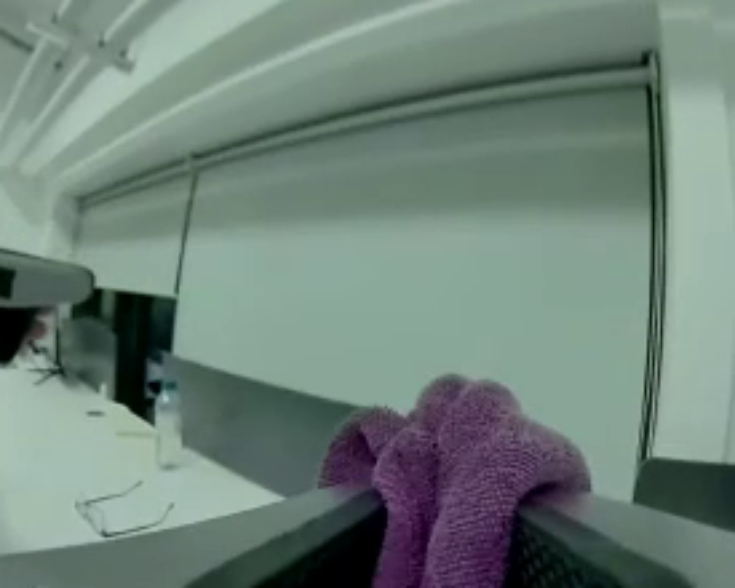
What depth does the camera see the surface at (311, 151) at? Roughly 1.32 m.
What depth does the camera see the surface at (600, 65) at? Roughly 0.75 m.
What depth does the camera see the surface at (295, 319) at? Roughly 1.28 m.
What depth does the camera see the surface at (231, 215) at? Roughly 1.56 m.
What depth does the camera see the surface at (249, 212) at? Roughly 1.48 m.
What depth does the camera see the surface at (592, 399) at? Roughly 0.74 m.
How much distance lies between the surface at (231, 215) and the surface at (592, 399), point to point? About 1.40 m.
does the surface at (575, 183) exceed 0.42 m in distance from the camera
(Y/N) Y
